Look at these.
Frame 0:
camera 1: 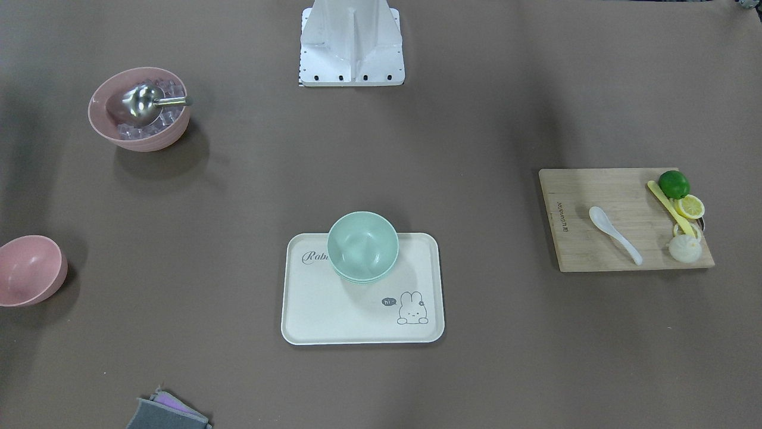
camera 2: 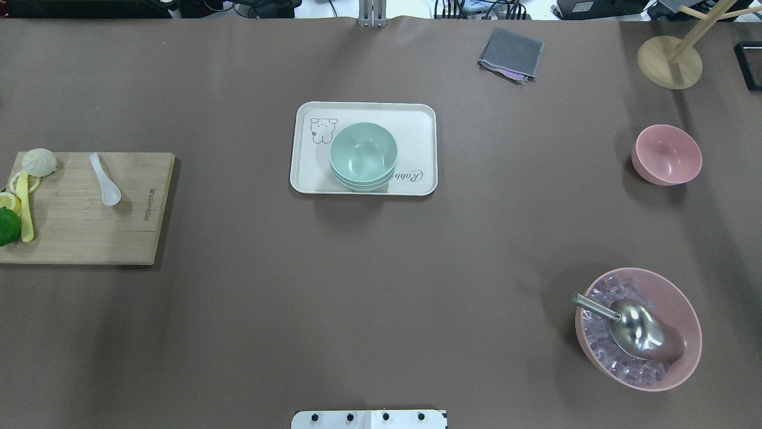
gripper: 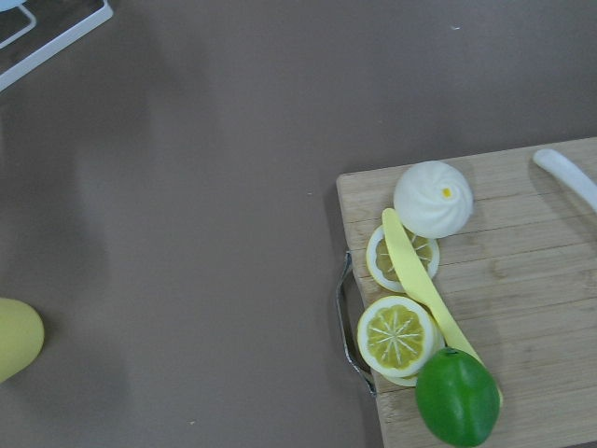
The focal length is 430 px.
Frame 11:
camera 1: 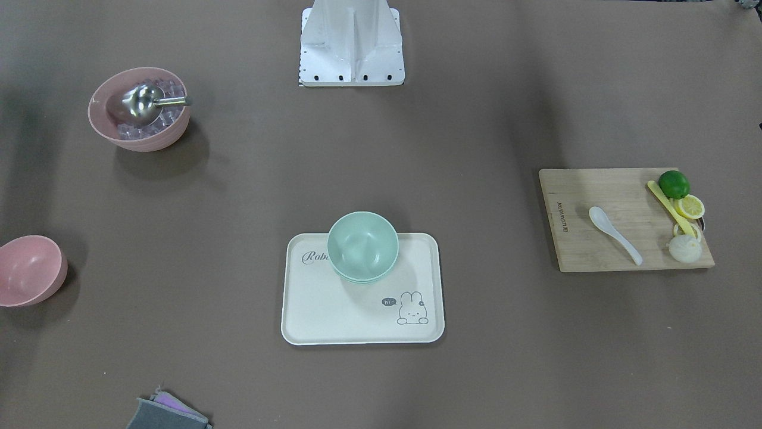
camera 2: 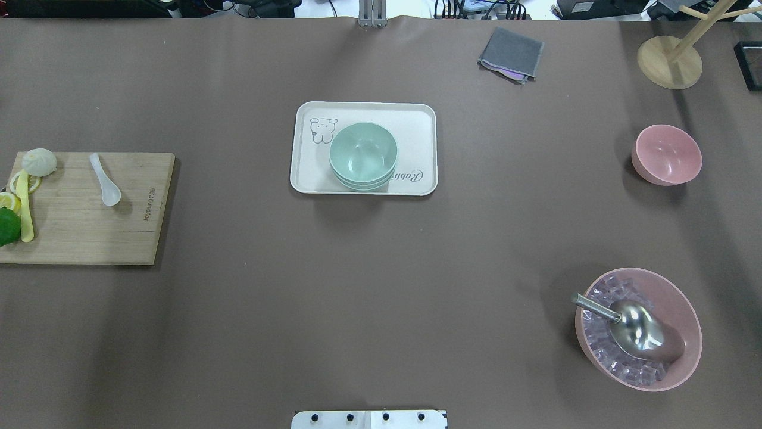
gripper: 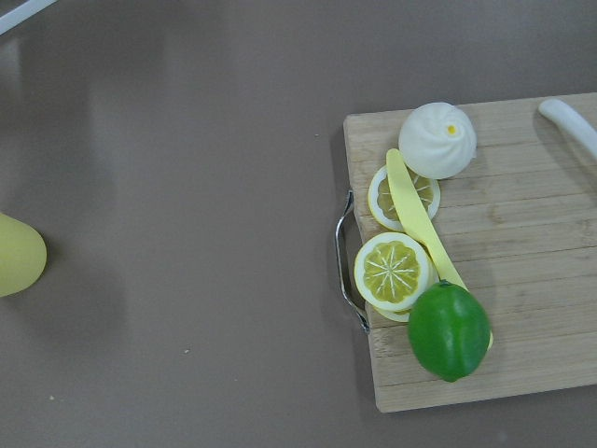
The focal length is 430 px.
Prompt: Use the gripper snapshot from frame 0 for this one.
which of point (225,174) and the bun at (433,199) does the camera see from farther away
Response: Point (225,174)

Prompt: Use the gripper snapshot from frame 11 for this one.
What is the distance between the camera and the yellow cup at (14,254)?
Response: 315 mm

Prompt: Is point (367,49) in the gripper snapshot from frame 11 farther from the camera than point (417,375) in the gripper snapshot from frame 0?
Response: Yes

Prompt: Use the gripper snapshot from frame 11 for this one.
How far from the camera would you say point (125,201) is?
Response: 361 mm

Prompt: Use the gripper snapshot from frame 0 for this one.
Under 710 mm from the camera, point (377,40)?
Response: Yes

